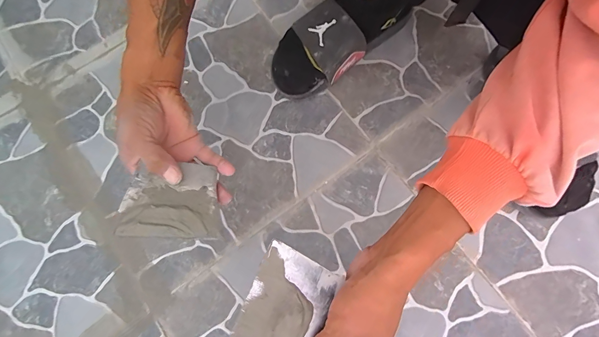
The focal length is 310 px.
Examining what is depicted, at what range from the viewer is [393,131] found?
49.0 cm

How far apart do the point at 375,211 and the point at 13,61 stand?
63.6cm

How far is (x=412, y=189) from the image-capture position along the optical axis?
0.461 m

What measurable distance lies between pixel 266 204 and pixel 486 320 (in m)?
0.336

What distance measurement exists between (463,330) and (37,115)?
709 mm

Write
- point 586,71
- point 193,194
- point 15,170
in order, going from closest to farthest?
1. point 586,71
2. point 193,194
3. point 15,170

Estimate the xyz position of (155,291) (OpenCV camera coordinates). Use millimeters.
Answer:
(-201, 172, 438)

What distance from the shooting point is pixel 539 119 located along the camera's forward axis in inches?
8.76

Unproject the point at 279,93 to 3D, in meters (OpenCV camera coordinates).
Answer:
(-0.033, -0.121, 0.507)

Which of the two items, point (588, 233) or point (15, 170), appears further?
point (15, 170)

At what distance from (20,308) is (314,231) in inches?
16.28

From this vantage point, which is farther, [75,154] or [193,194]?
[75,154]

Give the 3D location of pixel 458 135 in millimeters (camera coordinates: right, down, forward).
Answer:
(138, -28, 272)

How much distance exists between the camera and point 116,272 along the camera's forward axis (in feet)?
1.455

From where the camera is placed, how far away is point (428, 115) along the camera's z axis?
49.3cm

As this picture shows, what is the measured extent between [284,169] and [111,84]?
0.315m

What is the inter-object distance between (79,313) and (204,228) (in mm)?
273

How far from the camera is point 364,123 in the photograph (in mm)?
494

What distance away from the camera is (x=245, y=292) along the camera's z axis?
0.429 metres

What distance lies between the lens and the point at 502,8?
0.360m

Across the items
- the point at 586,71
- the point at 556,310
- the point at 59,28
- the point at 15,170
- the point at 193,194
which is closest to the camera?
the point at 586,71

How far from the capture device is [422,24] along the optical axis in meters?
0.524

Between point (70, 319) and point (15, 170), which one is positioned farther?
point (15, 170)
